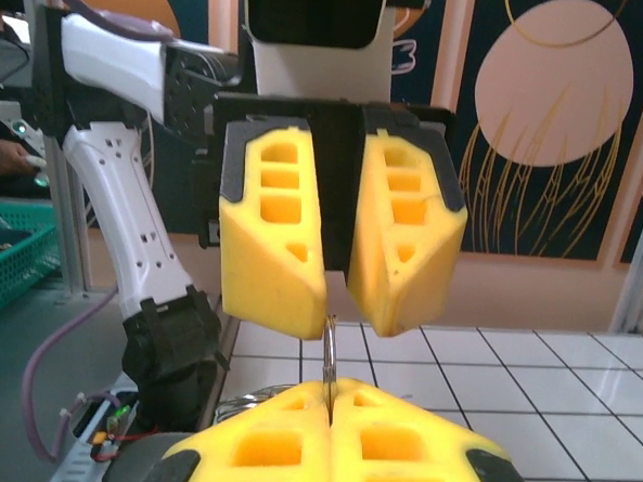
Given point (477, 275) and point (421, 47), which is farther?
point (477, 275)

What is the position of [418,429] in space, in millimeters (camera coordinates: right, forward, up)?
(16, 69, -31)

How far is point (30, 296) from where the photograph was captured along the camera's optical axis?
709 mm

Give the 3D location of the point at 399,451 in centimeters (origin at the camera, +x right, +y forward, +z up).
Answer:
(1.3, 7.1, -3.5)

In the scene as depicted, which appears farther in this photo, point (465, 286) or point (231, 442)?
point (465, 286)

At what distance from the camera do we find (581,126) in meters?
0.703

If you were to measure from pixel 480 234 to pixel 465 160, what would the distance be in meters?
0.136

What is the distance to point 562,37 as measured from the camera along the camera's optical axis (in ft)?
2.156

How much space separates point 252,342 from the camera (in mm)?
637

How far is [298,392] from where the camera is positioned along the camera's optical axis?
83 millimetres

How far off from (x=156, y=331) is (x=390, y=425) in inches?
14.65

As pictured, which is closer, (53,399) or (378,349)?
(53,399)

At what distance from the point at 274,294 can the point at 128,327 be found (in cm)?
37.0

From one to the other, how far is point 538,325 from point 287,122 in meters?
0.821

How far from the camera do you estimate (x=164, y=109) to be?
0.303 m

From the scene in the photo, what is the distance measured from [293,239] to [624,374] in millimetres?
726

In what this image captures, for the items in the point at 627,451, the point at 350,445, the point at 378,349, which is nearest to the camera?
the point at 350,445

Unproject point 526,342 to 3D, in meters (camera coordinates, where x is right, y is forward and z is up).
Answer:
(0.336, 0.696, -0.167)

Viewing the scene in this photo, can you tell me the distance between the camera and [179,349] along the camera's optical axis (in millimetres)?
409

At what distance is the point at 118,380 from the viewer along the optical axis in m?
0.531

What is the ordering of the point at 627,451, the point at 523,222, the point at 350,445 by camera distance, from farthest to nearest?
the point at 523,222 > the point at 627,451 > the point at 350,445

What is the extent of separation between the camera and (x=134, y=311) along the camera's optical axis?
40.7cm

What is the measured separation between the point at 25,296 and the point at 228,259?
76.9 centimetres
